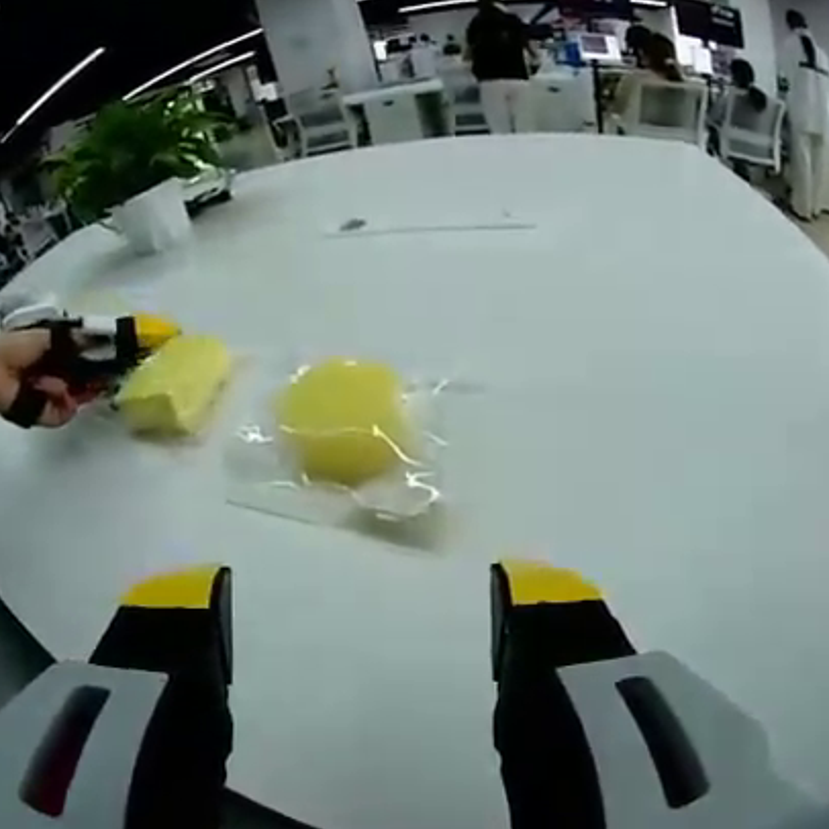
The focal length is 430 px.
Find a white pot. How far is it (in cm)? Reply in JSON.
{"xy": [150, 219], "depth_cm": 72.9}
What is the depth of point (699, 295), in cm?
30.8
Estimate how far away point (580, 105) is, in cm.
228.0
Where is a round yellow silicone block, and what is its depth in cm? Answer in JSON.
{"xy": [342, 413], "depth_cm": 25.5}
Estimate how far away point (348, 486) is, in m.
0.26
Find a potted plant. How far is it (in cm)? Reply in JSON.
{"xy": [119, 174], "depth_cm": 63.6}
